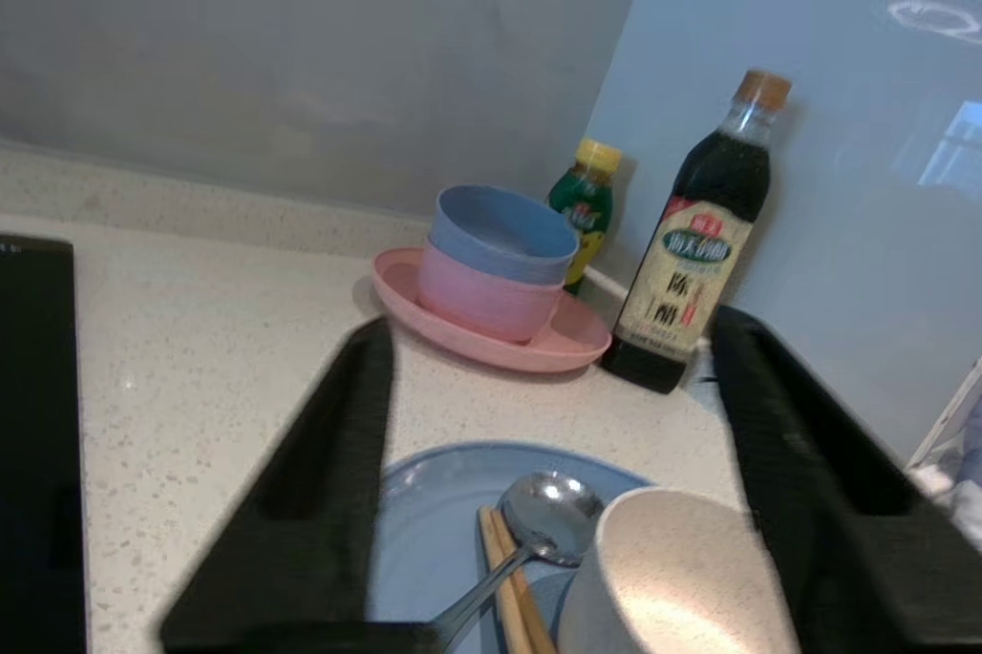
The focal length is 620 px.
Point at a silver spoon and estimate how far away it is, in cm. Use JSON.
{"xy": [552, 507], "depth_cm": 28.1}
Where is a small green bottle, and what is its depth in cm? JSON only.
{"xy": [582, 194], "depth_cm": 58.8}
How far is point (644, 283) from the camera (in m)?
0.50
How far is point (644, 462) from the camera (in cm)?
40.0
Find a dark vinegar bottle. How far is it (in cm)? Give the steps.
Pixel: (721, 182)
Opposite edges: (632, 381), (772, 74)
Size in pixels = √((772 − 632)² + (381 − 74)²) = 337 px
Actual size ≈ 25.0 cm
Distance from the camera = focal length × actual size / size in pixels = 620 × 25.0 / 337 = 46.0 cm
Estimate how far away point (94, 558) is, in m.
0.21
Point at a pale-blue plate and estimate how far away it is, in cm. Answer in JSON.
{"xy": [454, 478], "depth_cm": 27.6}
